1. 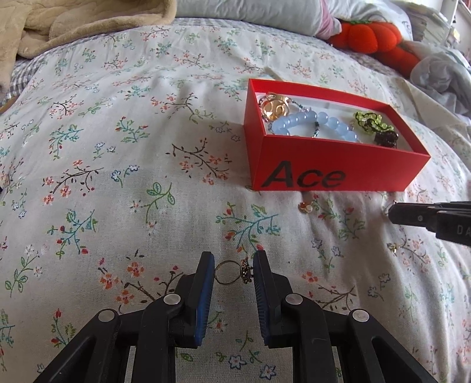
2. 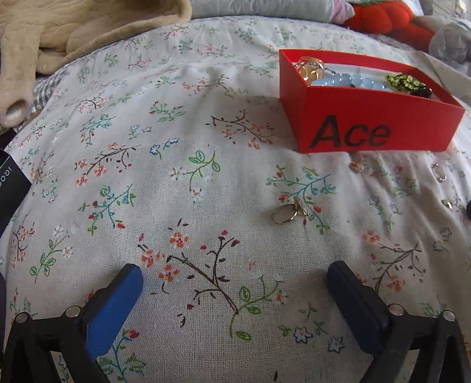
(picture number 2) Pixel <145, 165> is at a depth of 14.8 cm.
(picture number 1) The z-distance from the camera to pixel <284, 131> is 16.6 cm.
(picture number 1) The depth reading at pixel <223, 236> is 14.8 cm.
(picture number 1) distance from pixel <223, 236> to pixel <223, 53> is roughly 37.5 cm
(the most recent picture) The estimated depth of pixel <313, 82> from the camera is 15.5 cm.
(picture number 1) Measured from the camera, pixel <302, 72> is 38.6 cm away.
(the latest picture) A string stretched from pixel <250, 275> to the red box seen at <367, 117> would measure 13.5 cm.
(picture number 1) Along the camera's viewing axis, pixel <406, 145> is 17.8 cm out.
